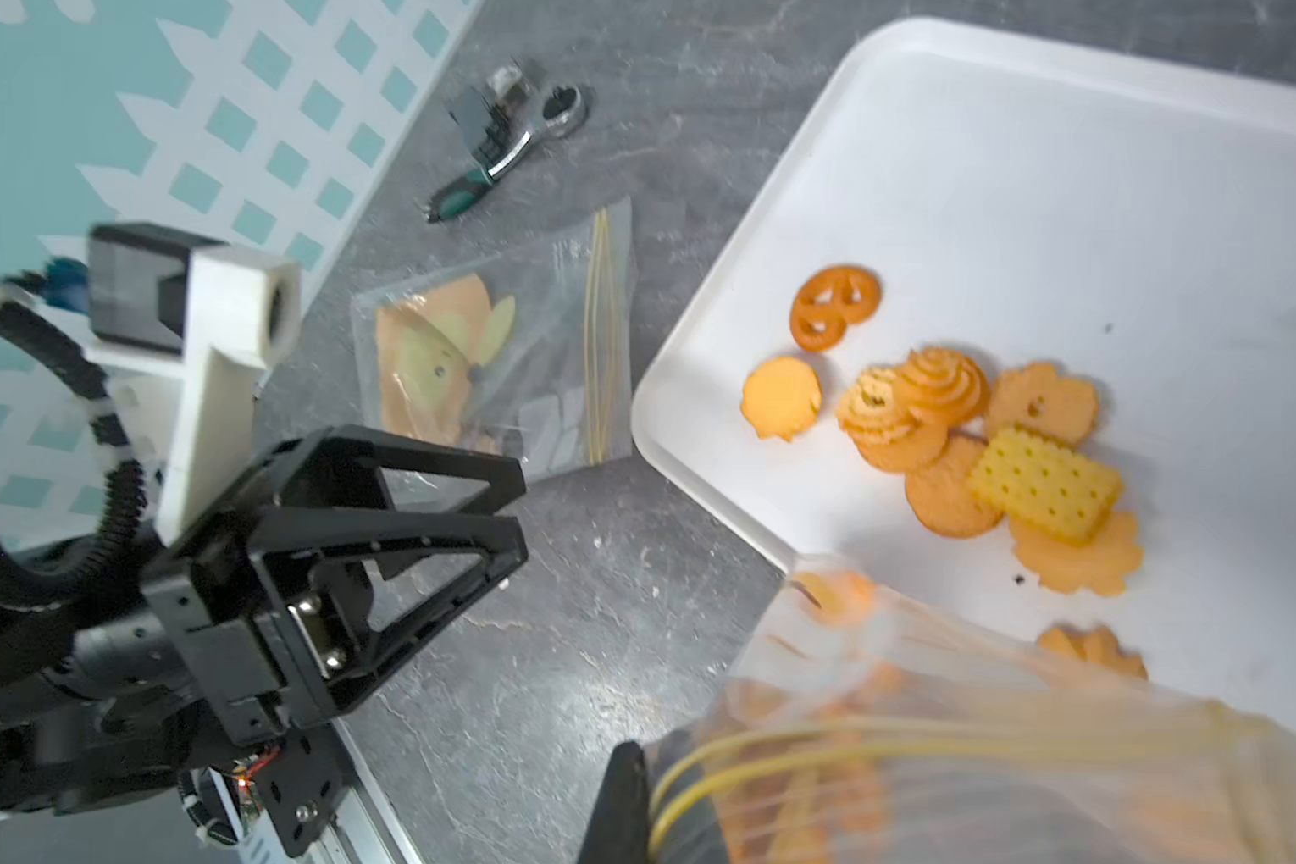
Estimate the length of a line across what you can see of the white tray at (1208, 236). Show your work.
Actual size ≈ 23.8 cm
Edges: (1043, 628), (1233, 77)
Apparent size = √((1233 - 1043)² + (628 - 77)²) = 583 px
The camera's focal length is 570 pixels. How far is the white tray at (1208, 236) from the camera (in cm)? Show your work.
Depth = focal length × actual size / apparent size = 570 × 23.8 / 583 = 23.3 cm
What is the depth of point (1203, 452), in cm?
23.0
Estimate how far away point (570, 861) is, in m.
0.31
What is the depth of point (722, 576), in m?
0.31
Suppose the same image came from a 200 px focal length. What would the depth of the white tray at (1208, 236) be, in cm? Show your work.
Depth = focal length × actual size / apparent size = 200 × 23.8 / 583 = 8.2 cm
